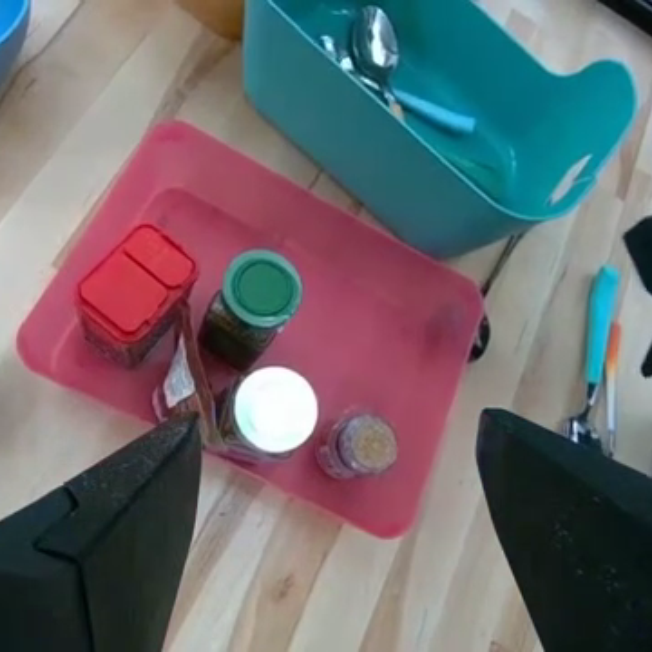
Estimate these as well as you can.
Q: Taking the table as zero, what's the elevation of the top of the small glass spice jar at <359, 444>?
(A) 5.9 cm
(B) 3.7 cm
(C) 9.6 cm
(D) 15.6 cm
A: A
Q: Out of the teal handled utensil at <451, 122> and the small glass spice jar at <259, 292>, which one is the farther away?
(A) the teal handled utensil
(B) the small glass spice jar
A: A
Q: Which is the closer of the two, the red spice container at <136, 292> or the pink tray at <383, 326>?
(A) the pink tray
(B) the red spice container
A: B
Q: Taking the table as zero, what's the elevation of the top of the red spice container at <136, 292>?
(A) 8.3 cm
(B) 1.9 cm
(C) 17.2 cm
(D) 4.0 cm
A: A
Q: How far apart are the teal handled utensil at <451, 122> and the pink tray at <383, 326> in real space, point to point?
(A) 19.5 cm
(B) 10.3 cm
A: A
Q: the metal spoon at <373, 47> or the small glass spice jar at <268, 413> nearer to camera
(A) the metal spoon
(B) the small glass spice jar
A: B
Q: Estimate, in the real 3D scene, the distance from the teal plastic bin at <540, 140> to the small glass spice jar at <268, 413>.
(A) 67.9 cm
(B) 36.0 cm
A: B
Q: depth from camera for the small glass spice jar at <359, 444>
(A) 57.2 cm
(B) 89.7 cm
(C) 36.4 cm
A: C
